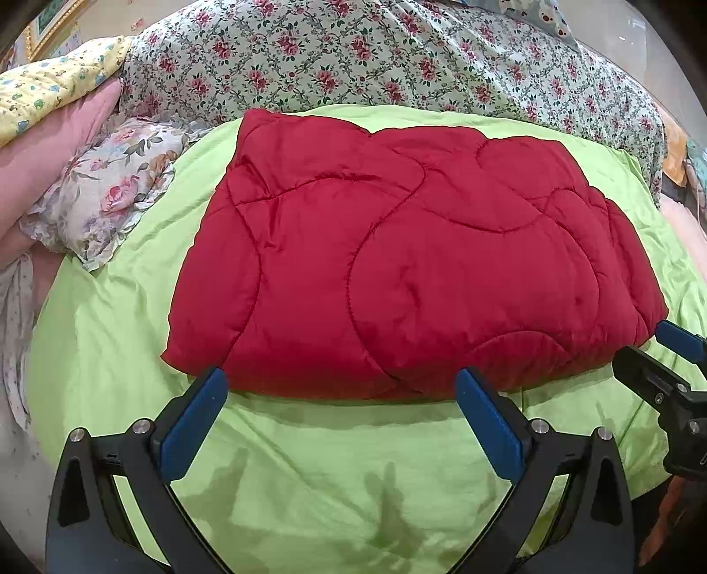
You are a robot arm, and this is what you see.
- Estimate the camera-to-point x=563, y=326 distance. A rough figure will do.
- About 0.14m
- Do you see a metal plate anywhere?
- No
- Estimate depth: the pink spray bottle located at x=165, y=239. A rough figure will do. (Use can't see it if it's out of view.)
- can't see it
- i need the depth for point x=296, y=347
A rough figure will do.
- About 0.15m
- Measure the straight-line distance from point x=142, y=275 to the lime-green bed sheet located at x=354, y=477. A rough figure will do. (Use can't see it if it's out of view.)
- About 0.35m
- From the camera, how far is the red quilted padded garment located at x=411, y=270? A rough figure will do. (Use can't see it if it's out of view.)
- About 0.16m
